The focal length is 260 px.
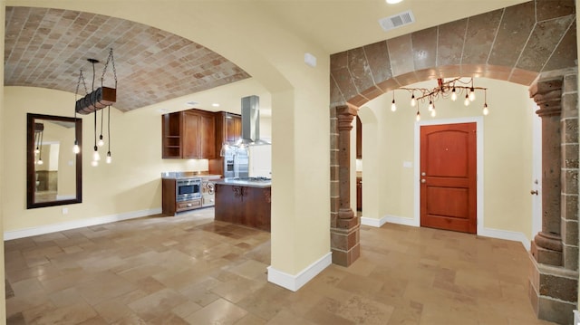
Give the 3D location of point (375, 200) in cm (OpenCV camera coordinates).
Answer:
(175, 78, 524)

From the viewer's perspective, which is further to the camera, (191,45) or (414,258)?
(414,258)

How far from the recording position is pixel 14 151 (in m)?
4.58

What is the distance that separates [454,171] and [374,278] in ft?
10.1

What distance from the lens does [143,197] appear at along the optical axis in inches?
252

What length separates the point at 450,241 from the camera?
168 inches

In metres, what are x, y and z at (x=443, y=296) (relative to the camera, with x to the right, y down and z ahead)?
(1.54, 1.34, 2.57)

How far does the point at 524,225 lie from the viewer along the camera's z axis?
13.7ft

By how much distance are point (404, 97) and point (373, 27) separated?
2875mm

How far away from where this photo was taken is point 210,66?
11.4 feet

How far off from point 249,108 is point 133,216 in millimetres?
3879

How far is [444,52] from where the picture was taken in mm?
2600

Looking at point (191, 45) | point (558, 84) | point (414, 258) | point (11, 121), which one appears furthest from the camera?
point (11, 121)

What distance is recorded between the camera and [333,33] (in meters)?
2.78

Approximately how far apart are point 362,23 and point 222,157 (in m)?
5.70

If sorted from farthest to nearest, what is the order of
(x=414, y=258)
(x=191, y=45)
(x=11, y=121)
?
(x=11, y=121), (x=414, y=258), (x=191, y=45)

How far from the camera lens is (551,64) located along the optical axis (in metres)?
2.14

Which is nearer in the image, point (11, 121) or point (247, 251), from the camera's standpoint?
point (247, 251)

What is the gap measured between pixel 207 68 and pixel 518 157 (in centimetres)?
514

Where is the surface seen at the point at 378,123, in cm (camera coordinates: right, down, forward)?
(179, -79, 520)

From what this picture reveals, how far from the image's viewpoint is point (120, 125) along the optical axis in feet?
19.5

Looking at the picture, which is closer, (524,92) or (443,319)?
(443,319)

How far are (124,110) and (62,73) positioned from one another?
1908 mm
